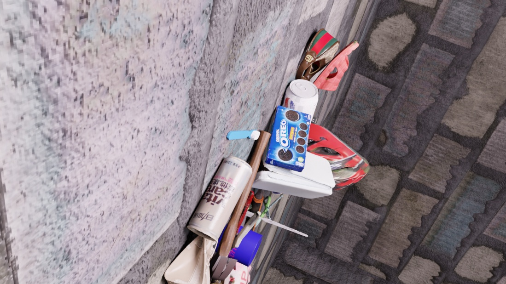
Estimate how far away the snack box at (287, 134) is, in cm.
92.0
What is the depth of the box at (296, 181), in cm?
98.0
